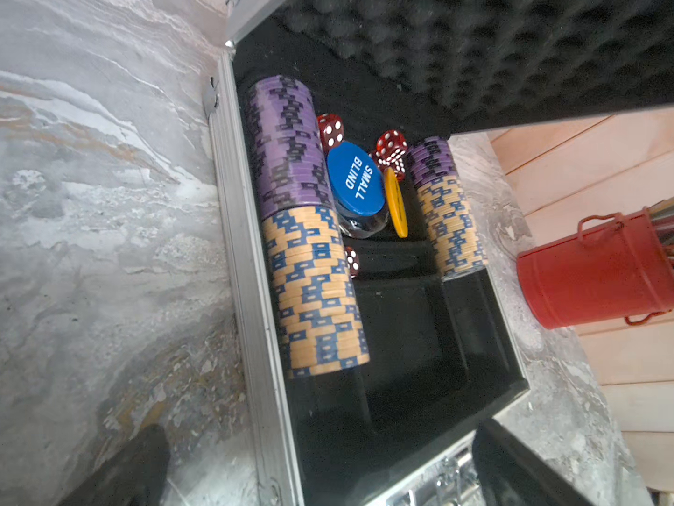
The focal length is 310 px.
Q1. Could you estimate how far the chip rows near <307, 242> is from the camera?
A1. 131 millimetres

Q2. Need to know how much deeper the point at <448, 500> is than the point at <382, 470>.
A2. 61 millimetres

Q3. Camera distance of the point at <611, 160>?
A3. 431 millimetres

Q4. please estimate depth for the red bucket near <599, 271>
A4. 314 millimetres

Q5. what is distance between the red bucket near <599, 271> and the chip rows near <307, 242>
A5. 322 millimetres

Q6. Estimate how far from the lens the point at <429, 326> is.
A6. 227 millimetres

